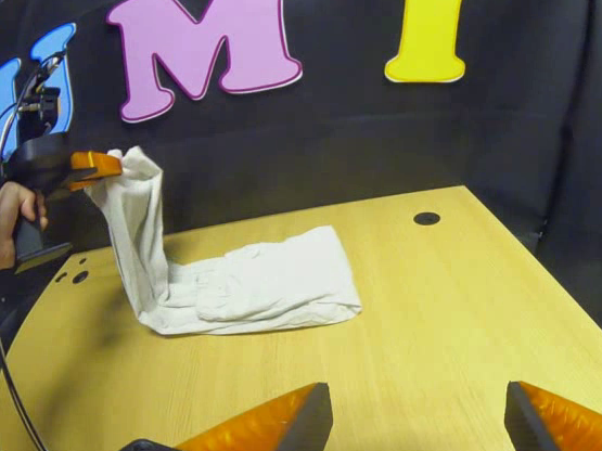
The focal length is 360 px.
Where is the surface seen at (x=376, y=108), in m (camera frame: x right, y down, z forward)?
(0.139, -0.268, 0.656)

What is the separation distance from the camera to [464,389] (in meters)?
0.32

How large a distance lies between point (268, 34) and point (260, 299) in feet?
1.67

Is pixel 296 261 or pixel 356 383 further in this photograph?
pixel 296 261

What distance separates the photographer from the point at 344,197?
2.604 ft

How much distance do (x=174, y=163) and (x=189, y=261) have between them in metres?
0.23

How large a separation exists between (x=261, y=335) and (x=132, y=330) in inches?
10.33

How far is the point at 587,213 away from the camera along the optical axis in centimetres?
60.1

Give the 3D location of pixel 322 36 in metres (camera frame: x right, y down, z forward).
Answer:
(0.009, -0.390, 0.555)

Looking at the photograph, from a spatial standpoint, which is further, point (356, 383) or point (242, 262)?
point (242, 262)

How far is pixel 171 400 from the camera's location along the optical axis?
1.316 feet

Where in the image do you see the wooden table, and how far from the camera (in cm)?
(426, 331), 42.5 cm

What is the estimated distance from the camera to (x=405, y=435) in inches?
11.56

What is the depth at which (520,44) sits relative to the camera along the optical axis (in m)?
0.54

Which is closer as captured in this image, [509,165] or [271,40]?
[271,40]

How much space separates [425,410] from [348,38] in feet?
2.21

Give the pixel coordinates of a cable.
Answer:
(13,392)

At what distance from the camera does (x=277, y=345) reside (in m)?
0.47

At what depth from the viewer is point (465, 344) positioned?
38.4 cm
